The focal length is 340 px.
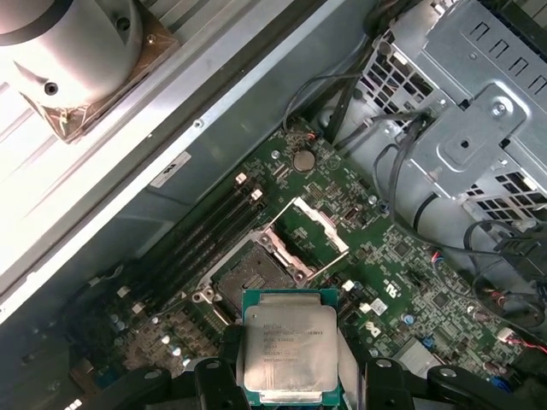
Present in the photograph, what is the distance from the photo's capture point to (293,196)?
1.053 feet

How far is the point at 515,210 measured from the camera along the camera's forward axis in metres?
0.282

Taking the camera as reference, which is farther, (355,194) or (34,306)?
(355,194)

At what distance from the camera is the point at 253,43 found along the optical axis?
17.6 centimetres

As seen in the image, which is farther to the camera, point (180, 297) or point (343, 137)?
point (343, 137)

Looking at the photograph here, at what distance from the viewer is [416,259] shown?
0.315 m

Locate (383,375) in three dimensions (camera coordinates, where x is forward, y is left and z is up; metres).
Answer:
(0.103, -0.034, -0.051)

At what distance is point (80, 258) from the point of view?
223 mm

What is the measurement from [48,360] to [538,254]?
363mm

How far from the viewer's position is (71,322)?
0.965 feet

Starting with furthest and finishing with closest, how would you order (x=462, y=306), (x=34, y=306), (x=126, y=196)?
(x=462, y=306), (x=34, y=306), (x=126, y=196)

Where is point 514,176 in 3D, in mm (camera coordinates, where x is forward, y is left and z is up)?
(252, -182, 24)

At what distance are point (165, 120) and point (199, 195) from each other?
140 millimetres

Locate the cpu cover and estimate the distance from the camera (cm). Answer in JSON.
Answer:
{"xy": [324, 224], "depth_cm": 31.8}

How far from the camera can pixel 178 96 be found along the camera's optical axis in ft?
1.158

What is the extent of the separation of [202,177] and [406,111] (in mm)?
188

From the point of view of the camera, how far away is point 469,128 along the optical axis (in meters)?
0.240

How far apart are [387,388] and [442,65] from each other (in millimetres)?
232
